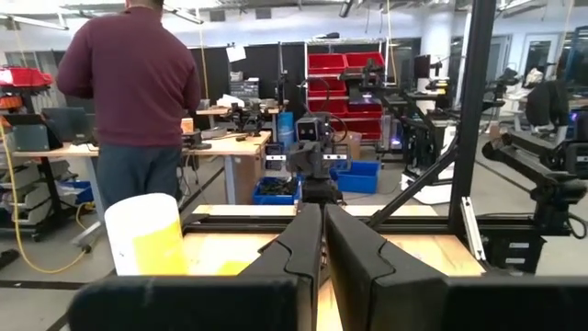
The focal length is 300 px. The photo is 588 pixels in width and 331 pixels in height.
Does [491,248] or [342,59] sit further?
[342,59]

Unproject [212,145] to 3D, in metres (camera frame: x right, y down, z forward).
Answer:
(-0.629, -0.169, 2.236)

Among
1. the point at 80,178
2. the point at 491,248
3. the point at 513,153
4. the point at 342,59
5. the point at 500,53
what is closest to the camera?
the point at 491,248

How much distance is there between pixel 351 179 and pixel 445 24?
3.152 metres

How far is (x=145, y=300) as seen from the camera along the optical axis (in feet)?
0.115

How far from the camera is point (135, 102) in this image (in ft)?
4.421

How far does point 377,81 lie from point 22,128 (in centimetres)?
317.0

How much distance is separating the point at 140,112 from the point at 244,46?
3.736m

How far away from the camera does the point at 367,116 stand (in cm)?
412.7

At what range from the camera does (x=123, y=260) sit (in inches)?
17.95

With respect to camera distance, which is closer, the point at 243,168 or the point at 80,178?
the point at 243,168

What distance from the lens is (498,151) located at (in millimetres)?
942

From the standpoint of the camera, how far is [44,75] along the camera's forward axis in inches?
98.40

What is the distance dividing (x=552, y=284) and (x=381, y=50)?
16.452 feet

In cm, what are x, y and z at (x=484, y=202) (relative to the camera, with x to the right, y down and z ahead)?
(185.1, 33.9, 290.2)

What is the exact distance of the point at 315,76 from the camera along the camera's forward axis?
417.7 centimetres

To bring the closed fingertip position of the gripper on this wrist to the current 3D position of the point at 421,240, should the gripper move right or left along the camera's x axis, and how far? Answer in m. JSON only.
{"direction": "right", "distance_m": 0.306}

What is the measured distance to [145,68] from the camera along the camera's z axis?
1324 mm

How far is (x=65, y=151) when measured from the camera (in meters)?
2.171

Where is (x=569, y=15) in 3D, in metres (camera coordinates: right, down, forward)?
(4.005, -2.247, 4.340)

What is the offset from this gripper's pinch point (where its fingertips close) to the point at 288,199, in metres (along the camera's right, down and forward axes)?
(-0.083, 0.248, 2.481)

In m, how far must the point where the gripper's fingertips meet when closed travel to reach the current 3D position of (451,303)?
0.075

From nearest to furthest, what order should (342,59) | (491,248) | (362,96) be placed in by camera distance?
1. (491,248)
2. (362,96)
3. (342,59)

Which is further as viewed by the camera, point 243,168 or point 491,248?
point 243,168

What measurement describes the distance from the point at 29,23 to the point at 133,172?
4.950m

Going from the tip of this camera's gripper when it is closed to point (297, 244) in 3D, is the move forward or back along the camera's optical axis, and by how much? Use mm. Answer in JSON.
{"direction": "back", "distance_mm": 36}

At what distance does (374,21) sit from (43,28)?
5.169m
